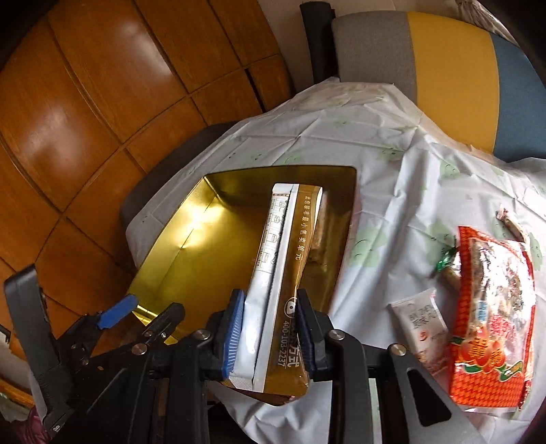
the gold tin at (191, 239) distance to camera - 35.5 cm
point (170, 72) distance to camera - 64.8 cm
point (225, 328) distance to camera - 8.1 cm
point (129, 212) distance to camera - 59.0 cm
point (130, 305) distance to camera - 19.2 cm
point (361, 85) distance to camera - 58.2 cm
